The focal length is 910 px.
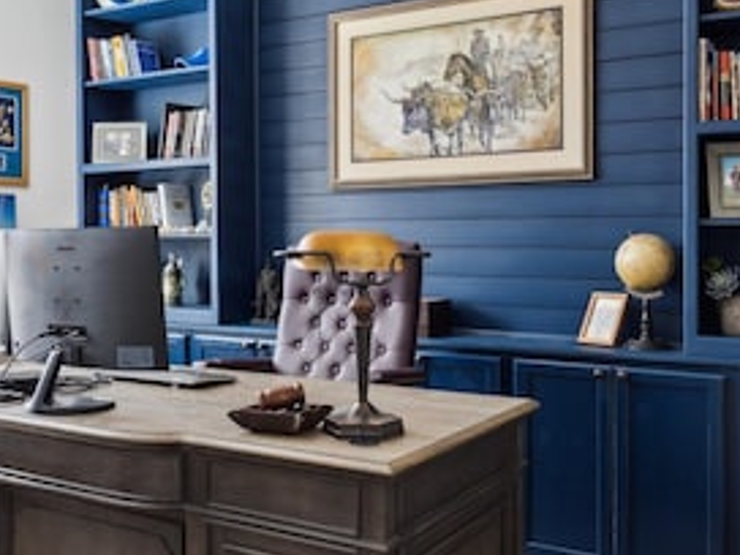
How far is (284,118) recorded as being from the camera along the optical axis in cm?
432

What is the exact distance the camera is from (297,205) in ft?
14.1

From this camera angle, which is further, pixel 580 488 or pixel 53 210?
pixel 53 210

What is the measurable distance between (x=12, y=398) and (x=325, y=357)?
1.18 m

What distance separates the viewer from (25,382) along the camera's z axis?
252 cm

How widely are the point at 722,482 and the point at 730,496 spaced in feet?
0.19

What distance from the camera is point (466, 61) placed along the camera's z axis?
3.79 meters

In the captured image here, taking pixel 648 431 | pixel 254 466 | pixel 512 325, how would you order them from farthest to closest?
pixel 512 325 > pixel 648 431 > pixel 254 466

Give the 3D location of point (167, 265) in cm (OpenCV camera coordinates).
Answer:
(-104, -7, 460)

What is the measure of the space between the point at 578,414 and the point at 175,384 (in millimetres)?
1499

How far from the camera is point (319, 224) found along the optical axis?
13.9 feet

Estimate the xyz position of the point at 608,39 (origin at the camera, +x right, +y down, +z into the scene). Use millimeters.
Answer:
(921, -931, 3526)

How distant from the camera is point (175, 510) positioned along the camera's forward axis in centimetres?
197

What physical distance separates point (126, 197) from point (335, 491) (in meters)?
3.14

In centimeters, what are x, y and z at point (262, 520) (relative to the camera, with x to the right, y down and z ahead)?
(-22, 49, 186)

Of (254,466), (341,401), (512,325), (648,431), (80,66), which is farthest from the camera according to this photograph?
(80,66)

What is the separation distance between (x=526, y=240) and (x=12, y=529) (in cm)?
225

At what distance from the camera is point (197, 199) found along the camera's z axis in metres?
4.50

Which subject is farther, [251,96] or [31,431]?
[251,96]

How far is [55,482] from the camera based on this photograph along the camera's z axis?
2.12m

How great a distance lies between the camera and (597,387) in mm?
3239

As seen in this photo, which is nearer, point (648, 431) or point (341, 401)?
point (341, 401)
